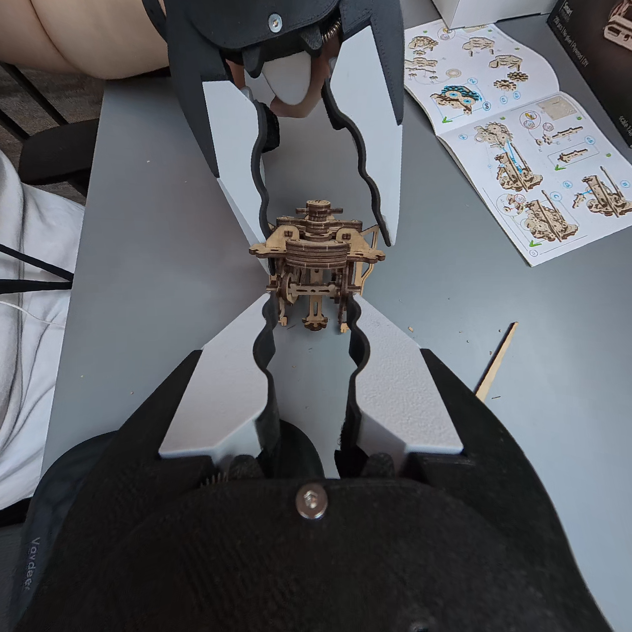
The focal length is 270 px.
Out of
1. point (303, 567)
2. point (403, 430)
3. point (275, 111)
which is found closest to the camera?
point (303, 567)

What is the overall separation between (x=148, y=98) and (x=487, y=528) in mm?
413

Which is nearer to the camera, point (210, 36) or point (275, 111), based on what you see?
point (210, 36)

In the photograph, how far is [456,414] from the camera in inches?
2.78

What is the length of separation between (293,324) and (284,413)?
0.217ft

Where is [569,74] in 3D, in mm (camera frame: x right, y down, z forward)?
(264, -252, 276)

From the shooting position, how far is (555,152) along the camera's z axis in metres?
0.246

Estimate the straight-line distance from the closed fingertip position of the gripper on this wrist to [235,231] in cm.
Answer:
12.3

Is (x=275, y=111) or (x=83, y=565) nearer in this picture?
(x=83, y=565)

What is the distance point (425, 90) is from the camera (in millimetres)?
266

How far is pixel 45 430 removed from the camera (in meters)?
0.234

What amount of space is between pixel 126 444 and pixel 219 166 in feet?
0.446

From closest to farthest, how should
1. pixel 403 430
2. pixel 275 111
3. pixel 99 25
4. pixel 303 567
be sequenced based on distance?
pixel 303 567 < pixel 403 430 < pixel 275 111 < pixel 99 25

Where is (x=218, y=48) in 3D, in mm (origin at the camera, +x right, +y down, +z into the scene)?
(-44, -121, 120)

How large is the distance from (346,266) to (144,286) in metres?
0.175

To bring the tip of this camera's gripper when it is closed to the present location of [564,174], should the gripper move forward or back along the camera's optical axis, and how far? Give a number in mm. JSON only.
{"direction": "forward", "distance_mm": 87}

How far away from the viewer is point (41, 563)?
5.95 inches

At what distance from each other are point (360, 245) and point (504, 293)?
5.61 inches

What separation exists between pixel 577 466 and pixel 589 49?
38.8 centimetres

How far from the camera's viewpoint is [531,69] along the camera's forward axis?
268 mm

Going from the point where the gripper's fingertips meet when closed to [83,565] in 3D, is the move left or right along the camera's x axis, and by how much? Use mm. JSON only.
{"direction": "left", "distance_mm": 38}

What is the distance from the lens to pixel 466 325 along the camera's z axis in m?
0.205

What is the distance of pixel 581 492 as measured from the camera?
0.560 ft

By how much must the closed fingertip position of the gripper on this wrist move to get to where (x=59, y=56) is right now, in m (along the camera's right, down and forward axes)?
(-0.249, -0.240, 0.105)

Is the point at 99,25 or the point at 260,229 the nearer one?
the point at 260,229

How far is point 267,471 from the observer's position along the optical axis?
0.533 feet

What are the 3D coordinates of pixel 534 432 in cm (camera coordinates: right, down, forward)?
(15.0, 8.0, 18.2)
